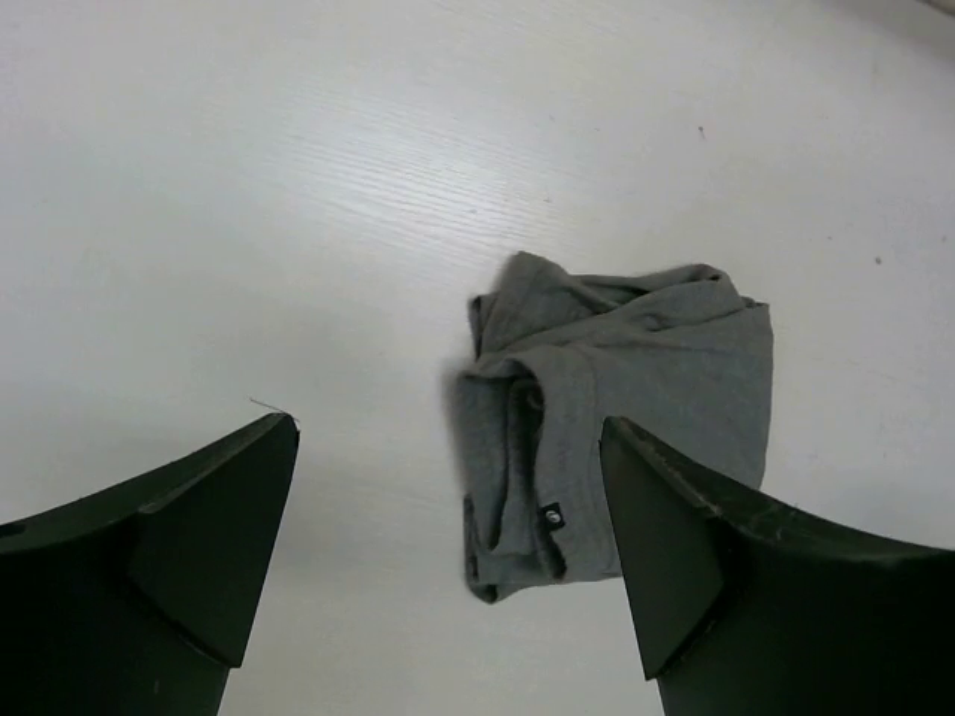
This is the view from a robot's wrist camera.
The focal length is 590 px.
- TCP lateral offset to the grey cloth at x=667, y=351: right 0.156 metres
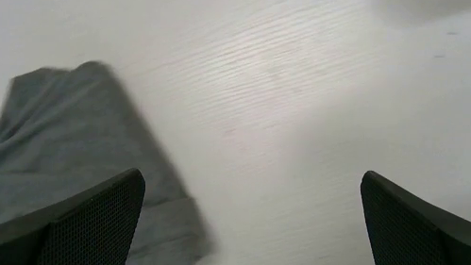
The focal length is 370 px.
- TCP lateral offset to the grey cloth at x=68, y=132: left 0.203 metres
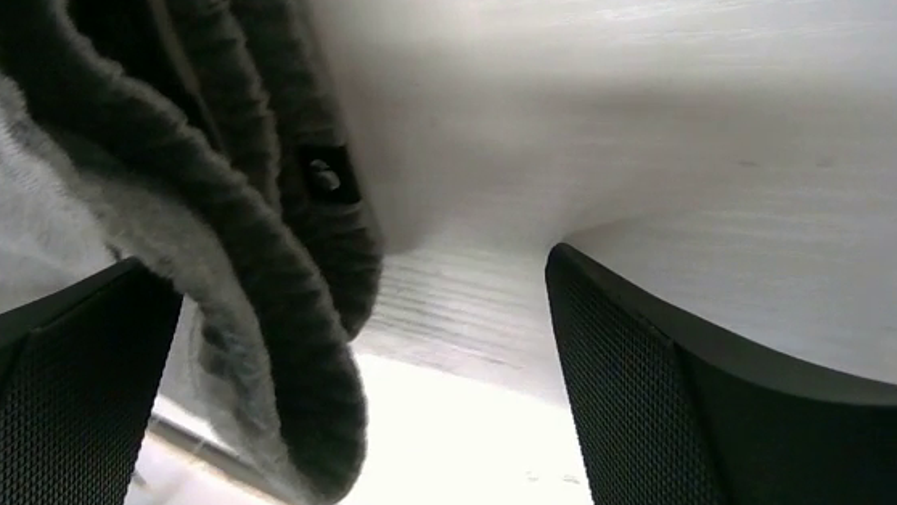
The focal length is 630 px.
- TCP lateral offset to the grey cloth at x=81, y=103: left 0.049 metres
